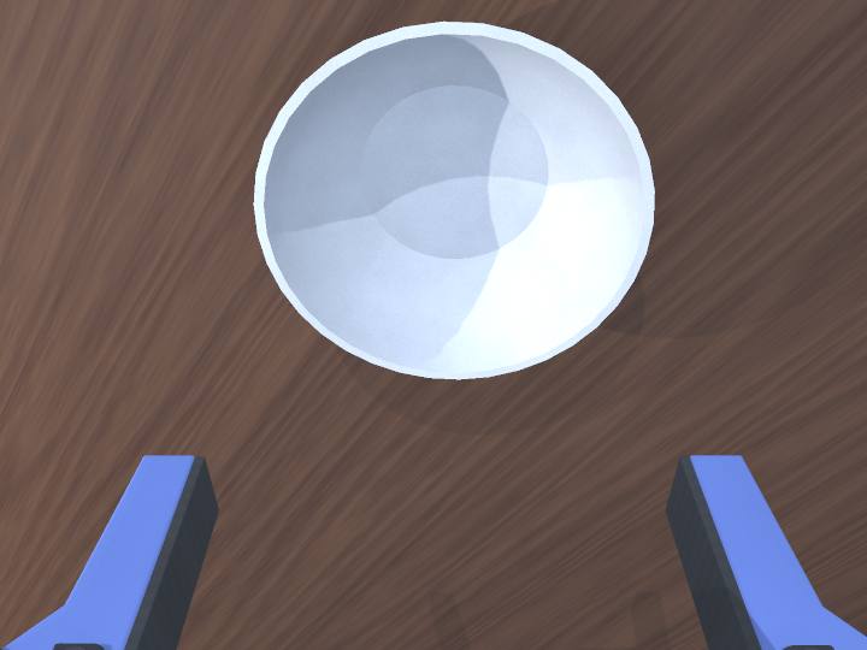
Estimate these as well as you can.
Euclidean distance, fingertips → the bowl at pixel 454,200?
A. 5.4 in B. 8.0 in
A
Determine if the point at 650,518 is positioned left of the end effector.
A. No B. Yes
A
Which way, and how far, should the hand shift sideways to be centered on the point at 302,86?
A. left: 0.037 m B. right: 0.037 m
A
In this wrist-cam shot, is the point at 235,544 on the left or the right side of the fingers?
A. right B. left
B
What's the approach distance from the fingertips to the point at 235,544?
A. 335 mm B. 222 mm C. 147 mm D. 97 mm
C
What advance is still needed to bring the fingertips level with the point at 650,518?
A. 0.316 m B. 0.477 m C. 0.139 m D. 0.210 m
C
